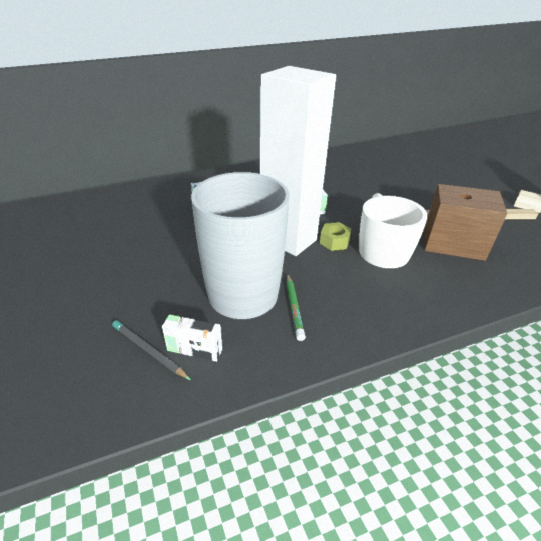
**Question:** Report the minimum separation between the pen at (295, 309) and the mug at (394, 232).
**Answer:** 4.3 inches

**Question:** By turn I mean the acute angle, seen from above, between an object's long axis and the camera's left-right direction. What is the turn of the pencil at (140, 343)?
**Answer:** 37 deg

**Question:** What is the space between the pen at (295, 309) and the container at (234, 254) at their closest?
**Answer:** 0.4 inches

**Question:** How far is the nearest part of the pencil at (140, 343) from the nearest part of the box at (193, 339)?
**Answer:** 0.3 inches

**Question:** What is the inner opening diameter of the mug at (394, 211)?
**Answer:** 2.7 inches

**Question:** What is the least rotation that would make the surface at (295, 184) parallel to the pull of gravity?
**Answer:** 0 deg

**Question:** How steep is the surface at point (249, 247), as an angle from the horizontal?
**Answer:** 89 deg

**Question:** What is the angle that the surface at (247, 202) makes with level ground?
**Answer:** 89 deg

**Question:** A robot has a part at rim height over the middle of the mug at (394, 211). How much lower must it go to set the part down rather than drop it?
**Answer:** 2.5 inches

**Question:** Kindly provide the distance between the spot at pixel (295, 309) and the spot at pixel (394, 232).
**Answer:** 6.2 inches

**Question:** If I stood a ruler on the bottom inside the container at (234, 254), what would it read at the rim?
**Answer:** 5.1 inches

